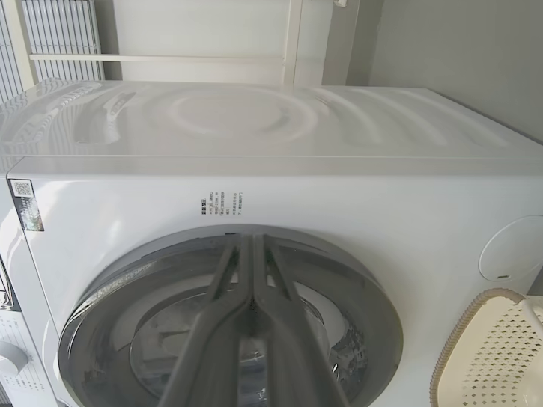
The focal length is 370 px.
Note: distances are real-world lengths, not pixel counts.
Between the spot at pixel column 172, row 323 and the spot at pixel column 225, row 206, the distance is eight inches.
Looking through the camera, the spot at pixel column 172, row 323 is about twenty inches away.
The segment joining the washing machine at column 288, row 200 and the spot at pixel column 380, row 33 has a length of thirty-five inches.
